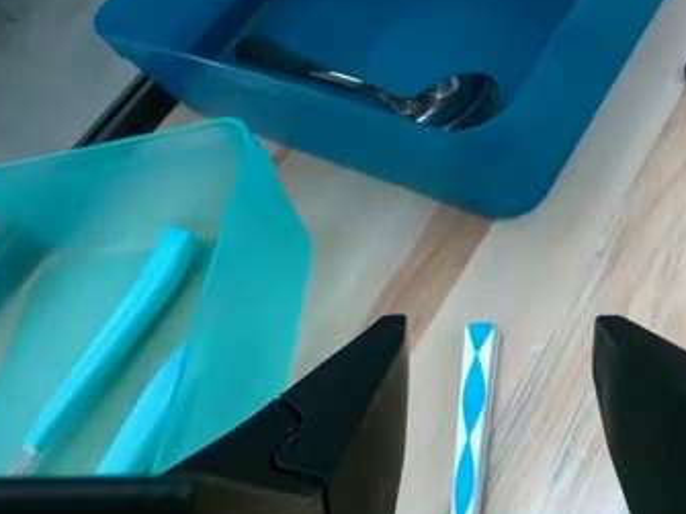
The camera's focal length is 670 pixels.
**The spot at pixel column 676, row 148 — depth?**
Around 24.5 cm.

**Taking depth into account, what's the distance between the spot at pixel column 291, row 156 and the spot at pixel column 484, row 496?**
Around 19.3 cm.

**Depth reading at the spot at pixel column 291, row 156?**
Around 34.0 cm.

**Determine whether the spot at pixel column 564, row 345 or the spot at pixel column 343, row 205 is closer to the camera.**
The spot at pixel column 564, row 345.

